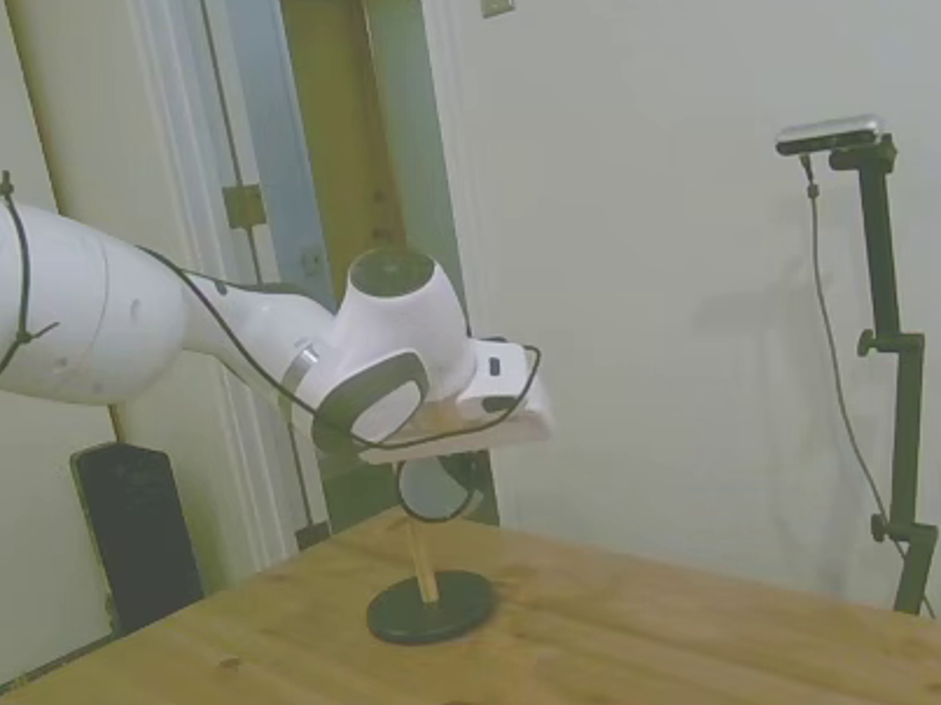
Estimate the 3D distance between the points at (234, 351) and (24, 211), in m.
0.27
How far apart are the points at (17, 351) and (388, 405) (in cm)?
29.8
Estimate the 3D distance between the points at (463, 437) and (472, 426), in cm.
2.1
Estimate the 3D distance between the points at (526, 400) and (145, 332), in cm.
37.6
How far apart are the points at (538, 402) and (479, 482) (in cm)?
16.4
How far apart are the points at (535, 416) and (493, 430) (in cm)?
4.8
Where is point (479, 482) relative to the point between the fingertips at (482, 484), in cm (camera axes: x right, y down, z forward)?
-0.1, -0.5, -2.6
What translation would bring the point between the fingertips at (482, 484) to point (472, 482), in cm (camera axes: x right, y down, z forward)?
-0.9, -0.5, -2.7
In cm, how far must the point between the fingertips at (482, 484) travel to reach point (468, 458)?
7.2
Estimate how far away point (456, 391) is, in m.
0.82
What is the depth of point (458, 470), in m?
0.97
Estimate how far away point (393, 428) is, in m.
0.77
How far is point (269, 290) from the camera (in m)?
0.80
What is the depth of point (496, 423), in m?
0.90
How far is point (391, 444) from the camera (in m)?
0.91
